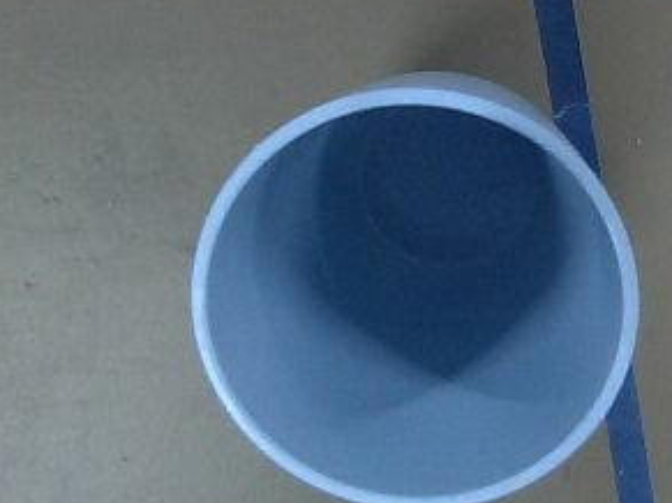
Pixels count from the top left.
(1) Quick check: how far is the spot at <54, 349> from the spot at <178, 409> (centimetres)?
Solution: around 3.9cm
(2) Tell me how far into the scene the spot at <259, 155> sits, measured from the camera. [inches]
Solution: around 7.4in
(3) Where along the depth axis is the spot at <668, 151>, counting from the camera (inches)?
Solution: around 11.0in
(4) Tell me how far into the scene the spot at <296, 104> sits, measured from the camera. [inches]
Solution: around 11.5in
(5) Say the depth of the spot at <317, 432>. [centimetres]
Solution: around 21.4cm
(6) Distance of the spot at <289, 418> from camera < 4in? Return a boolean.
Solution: false
